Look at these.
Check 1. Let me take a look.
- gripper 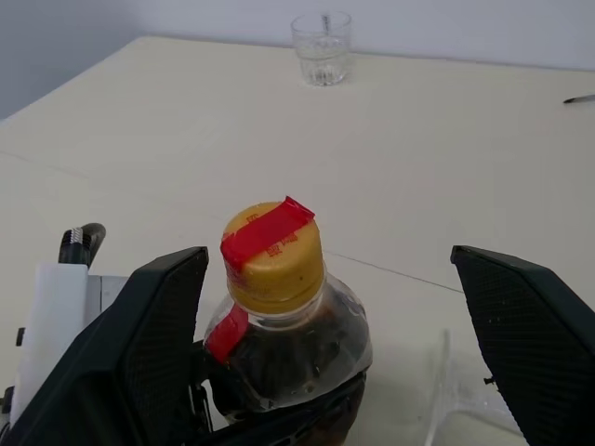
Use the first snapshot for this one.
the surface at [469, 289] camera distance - 4 inches
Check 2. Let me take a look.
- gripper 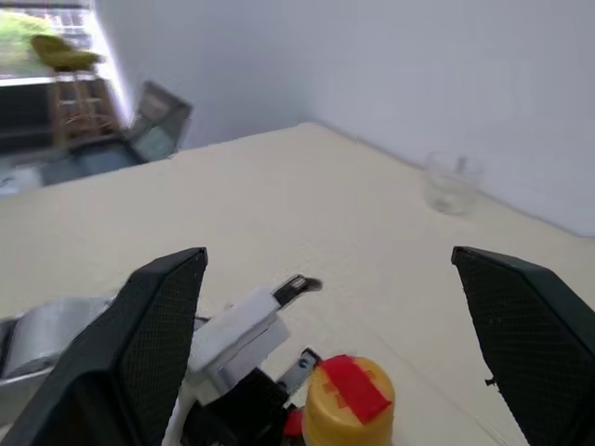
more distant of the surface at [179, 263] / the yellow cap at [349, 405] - the yellow cap at [349, 405]
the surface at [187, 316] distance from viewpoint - 3 inches
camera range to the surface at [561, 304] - 3 inches
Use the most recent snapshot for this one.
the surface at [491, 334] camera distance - 3 inches
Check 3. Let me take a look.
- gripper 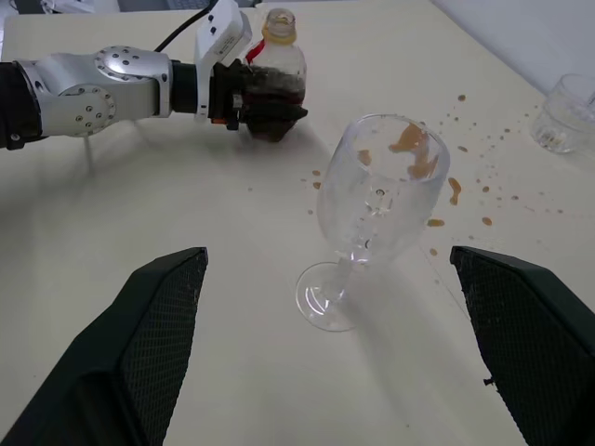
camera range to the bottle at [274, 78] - 15 inches
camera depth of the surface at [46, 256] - 12 inches
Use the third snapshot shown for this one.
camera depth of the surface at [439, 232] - 15 inches
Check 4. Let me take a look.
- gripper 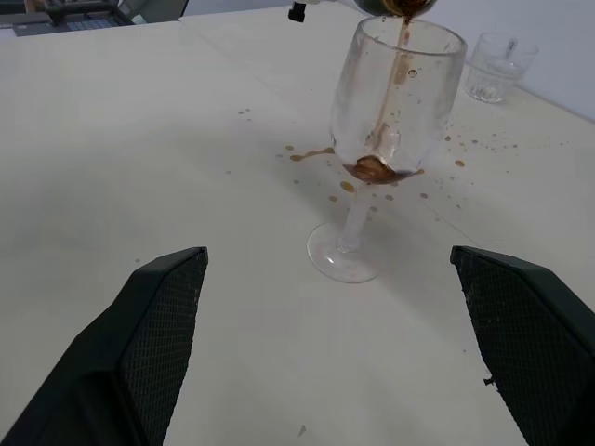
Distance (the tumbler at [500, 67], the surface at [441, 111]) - 17 inches
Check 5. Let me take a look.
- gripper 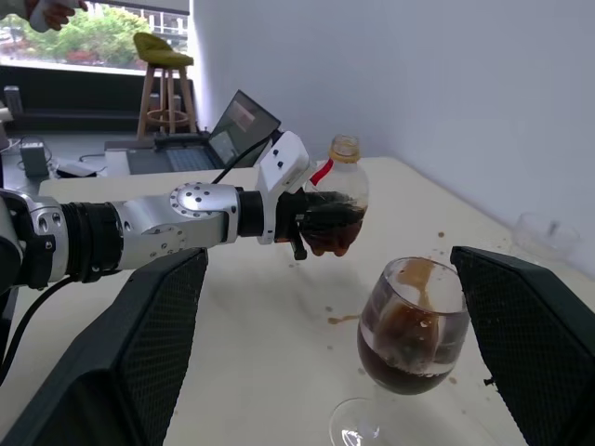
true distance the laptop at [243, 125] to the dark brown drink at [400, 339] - 36 inches
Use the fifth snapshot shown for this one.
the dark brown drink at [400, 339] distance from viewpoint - 9 inches
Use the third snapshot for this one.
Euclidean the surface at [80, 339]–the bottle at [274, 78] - 14 inches
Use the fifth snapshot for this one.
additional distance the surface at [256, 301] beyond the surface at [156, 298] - 15 inches
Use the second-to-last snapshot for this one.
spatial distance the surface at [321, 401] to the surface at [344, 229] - 5 inches
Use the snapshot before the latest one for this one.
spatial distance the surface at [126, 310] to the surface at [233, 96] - 18 inches
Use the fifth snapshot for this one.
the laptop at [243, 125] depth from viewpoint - 41 inches
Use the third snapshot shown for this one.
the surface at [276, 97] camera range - 15 inches
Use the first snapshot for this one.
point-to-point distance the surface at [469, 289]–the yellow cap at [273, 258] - 2 inches
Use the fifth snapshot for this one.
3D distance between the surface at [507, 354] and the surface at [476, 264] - 1 inch
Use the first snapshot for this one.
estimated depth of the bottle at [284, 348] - 4 inches
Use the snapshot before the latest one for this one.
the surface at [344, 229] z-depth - 12 inches
